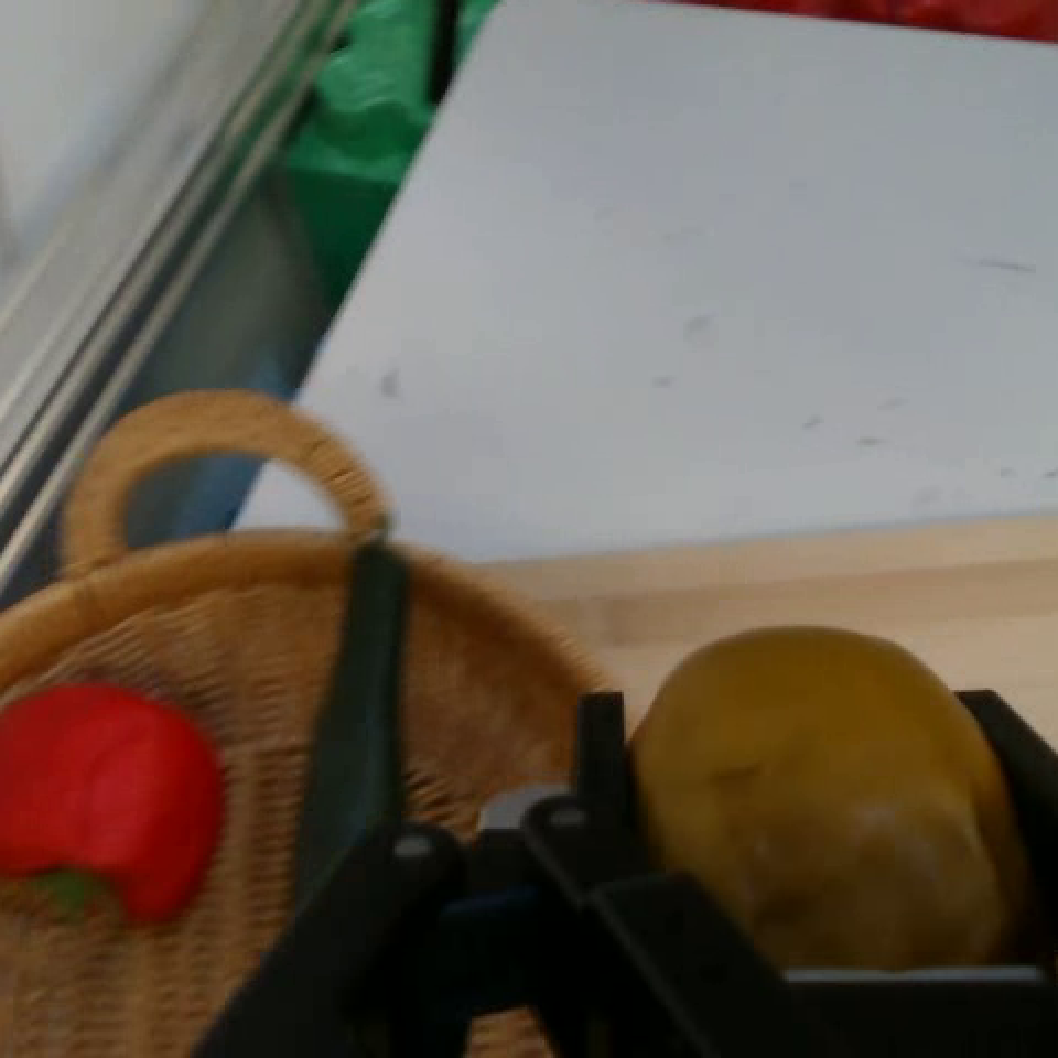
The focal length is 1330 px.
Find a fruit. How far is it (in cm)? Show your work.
Pixel: (829, 796)
Edge pixels: (642, 809), (1005, 789)
Size in the image = √((1005 − 642)² + (809 − 789)²) = 364 px
Actual size ≈ 4.1 cm
Depth = focal length × actual size / size in the image = 1330 × 4.1 / 364 = 15.0 cm
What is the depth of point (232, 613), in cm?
46.6
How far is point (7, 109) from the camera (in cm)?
67.0
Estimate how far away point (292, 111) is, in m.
0.819
